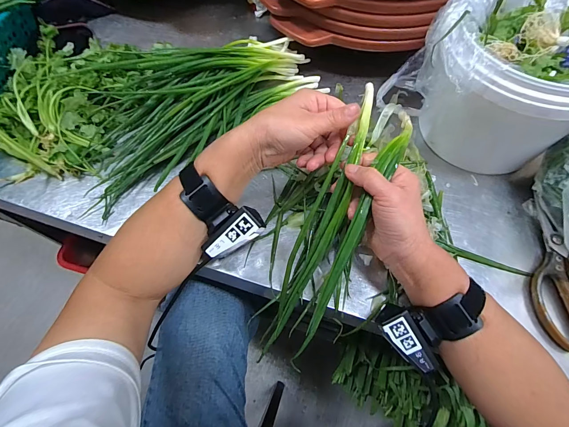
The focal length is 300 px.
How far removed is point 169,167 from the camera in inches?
15.62

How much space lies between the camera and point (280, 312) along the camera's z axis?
35.2 centimetres

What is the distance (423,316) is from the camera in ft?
1.00

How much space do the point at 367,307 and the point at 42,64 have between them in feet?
1.85

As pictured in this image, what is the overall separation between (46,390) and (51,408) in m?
0.02

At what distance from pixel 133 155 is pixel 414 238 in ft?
1.19

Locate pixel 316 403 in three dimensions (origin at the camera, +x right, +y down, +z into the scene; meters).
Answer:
(0.106, 0.633, 1.001)

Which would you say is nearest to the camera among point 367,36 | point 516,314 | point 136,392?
point 136,392

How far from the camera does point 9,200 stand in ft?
1.29

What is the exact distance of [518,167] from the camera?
0.42 m

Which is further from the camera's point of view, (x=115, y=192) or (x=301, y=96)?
(x=115, y=192)

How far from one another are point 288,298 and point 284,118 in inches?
7.84

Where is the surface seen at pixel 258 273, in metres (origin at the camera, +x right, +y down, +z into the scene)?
(-0.032, 0.073, 0.365)

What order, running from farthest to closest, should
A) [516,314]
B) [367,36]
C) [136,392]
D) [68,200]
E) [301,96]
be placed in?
1. [367,36]
2. [68,200]
3. [516,314]
4. [301,96]
5. [136,392]

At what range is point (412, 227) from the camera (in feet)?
0.93

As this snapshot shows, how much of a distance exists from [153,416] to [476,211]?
0.54 meters

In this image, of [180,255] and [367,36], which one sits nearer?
[180,255]

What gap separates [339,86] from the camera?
1.660 ft

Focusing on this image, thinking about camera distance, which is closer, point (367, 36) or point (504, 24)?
point (504, 24)

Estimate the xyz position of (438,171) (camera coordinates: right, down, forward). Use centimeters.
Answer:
(22.3, -6.0, 43.5)

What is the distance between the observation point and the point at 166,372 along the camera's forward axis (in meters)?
0.42

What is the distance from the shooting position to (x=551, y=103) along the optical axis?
11.73 inches

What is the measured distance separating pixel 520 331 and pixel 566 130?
25.7 cm
